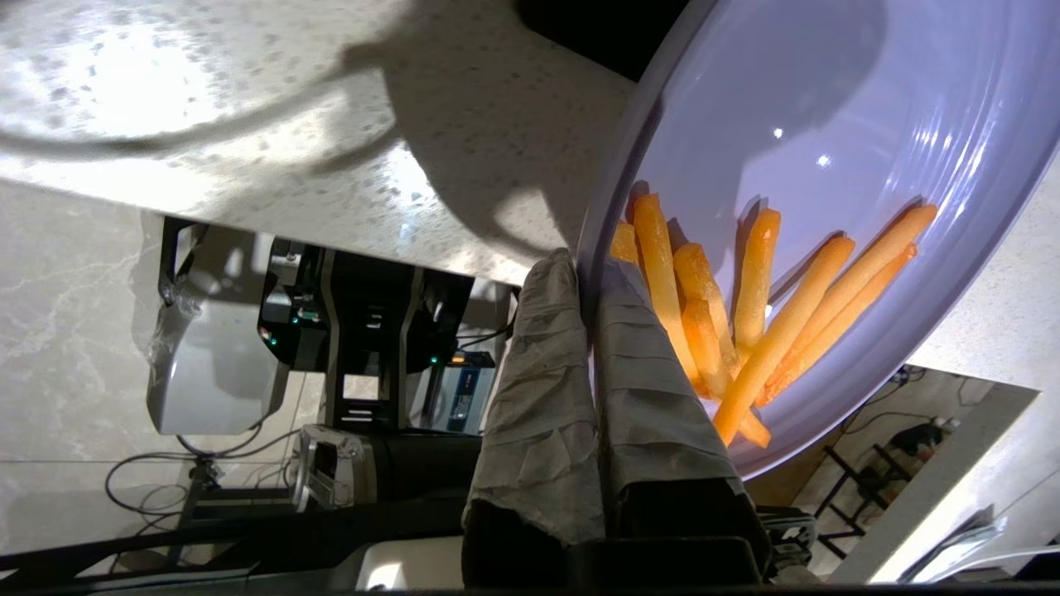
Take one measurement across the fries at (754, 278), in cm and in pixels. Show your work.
Actual size ≈ 5.0 cm
Opposite edges: (742, 364), (765, 208)
Size in pixels = √((765 - 742)² + (364 - 208)²) = 158 px
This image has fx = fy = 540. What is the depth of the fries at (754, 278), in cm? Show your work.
Distance from the camera = focal length × actual size / size in pixels = 540 × 5.0 / 158 = 17.1 cm
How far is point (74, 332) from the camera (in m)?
0.970
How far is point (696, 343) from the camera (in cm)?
15.5
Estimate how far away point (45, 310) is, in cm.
93.5
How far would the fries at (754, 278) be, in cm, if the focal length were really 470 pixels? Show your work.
Distance from the camera = focal length × actual size / size in pixels = 470 × 5.0 / 158 = 14.9 cm
